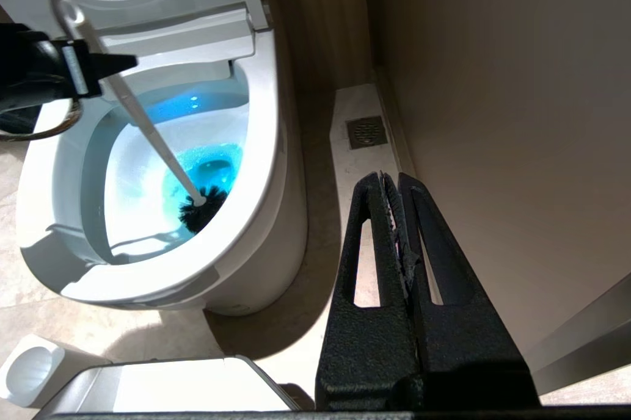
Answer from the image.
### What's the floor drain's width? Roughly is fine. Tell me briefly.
Around 4in, I'd say.

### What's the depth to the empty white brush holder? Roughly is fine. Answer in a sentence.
It's about 27in away.

